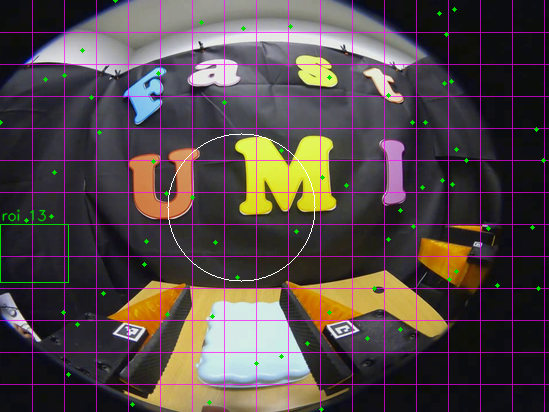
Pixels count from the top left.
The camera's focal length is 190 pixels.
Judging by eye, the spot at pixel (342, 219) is sixty-two centimetres from the camera.
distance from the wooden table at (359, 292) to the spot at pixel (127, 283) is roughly one hundred centimetres
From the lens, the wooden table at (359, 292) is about fifty-six centimetres away.
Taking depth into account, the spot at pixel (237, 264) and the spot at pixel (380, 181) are sixty-four centimetres apart.
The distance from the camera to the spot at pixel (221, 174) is fifty-nine centimetres.
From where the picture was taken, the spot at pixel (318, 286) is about sixty-three centimetres away.
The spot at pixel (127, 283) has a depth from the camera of fifty-eight centimetres.
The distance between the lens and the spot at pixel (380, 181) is sixty-two centimetres.
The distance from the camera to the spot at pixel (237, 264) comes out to sixty-two centimetres.
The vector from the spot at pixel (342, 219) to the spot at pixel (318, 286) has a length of thirty centimetres.
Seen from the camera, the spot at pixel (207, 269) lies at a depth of sixty-one centimetres.
